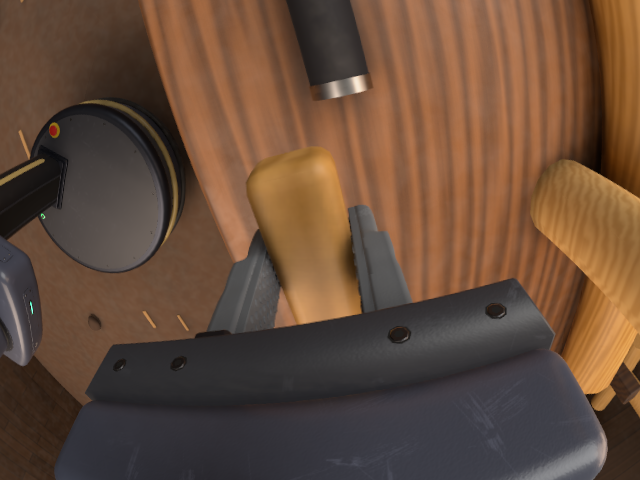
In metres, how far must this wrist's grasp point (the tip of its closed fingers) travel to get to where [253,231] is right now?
0.338

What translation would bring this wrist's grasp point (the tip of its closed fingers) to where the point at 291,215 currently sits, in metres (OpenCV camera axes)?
(-0.008, -0.006, -0.041)

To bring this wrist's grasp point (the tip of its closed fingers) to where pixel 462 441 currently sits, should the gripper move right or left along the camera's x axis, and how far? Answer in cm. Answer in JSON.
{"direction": "right", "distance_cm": 2.3}

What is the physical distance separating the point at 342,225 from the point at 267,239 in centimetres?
2.9

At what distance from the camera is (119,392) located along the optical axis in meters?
0.060

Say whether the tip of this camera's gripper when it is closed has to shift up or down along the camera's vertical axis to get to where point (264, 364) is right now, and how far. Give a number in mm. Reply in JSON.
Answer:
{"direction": "down", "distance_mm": 29}

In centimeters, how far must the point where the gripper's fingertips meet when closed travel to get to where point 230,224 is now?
34.3

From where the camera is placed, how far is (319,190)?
0.111m

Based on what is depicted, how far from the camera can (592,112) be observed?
389 mm

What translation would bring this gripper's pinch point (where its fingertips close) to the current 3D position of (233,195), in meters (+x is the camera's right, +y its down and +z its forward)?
(-0.124, -0.061, 0.292)

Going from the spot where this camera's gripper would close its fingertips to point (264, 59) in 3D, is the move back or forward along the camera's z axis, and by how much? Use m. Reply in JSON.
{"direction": "forward", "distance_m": 0.202}

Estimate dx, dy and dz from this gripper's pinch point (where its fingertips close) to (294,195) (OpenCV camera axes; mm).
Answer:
(-7, -12, -45)

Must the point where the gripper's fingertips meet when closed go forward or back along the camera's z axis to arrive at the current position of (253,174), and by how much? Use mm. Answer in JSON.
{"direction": "back", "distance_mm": 43}

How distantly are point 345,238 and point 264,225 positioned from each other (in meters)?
0.031

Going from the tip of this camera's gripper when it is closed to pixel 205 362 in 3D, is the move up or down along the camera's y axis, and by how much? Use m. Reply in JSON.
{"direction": "down", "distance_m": 0.031}

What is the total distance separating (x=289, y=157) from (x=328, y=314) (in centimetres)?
7.0

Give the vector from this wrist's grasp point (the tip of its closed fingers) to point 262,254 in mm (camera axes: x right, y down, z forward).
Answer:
(-22, 9, -26)

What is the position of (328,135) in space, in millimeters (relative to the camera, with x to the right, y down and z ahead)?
(11, -141, 413)

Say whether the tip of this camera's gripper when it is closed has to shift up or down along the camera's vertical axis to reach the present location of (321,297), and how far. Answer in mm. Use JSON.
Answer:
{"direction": "down", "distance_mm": 28}

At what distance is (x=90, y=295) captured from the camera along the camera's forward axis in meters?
1.305
